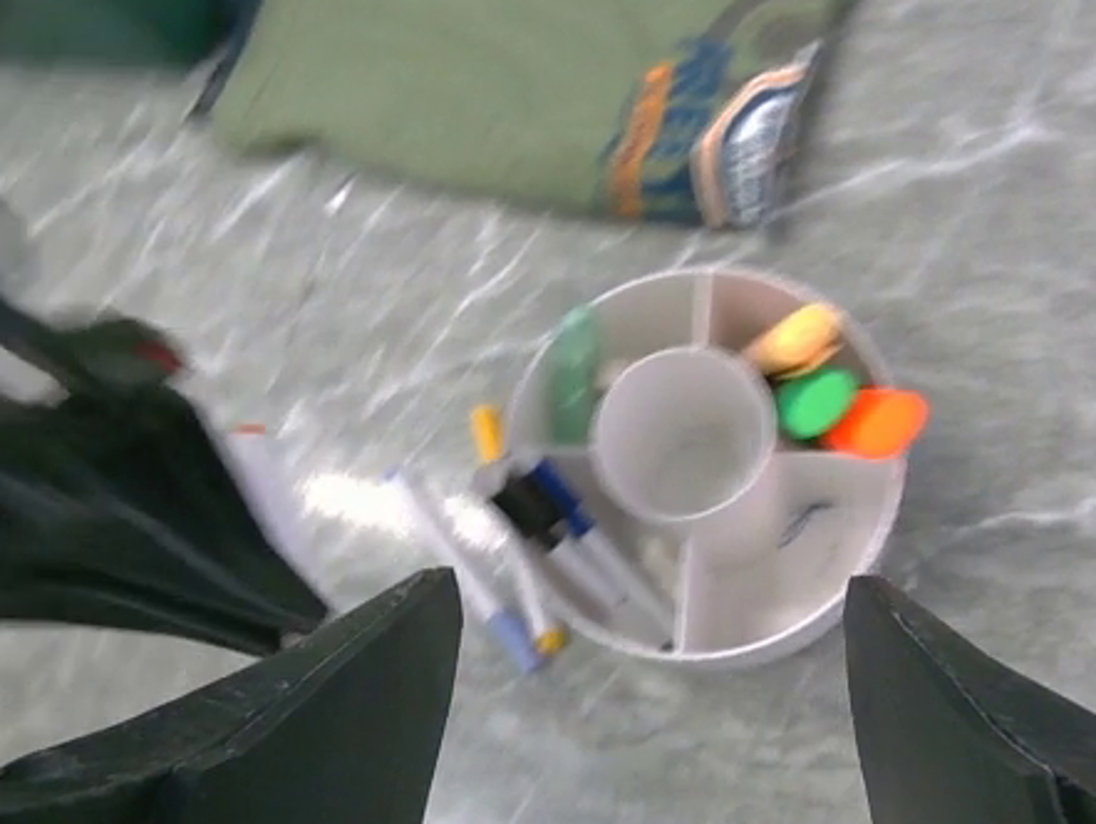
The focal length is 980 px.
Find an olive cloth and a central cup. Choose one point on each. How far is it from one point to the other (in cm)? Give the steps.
Olive cloth: pixel (554, 45), depth: about 51.4 cm
Central cup: pixel (688, 423), depth: about 40.4 cm
Gap across the image: about 21.7 cm
Depth gap = 51.4 - 40.4 = 11.0 cm
Total distance = sqrt(gap across the image^2 + depth gap^2) = sqrt(21.7^2 + 11.0^2) = 24.3 cm
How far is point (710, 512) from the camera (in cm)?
32.5
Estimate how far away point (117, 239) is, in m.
0.555
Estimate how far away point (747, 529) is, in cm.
35.9
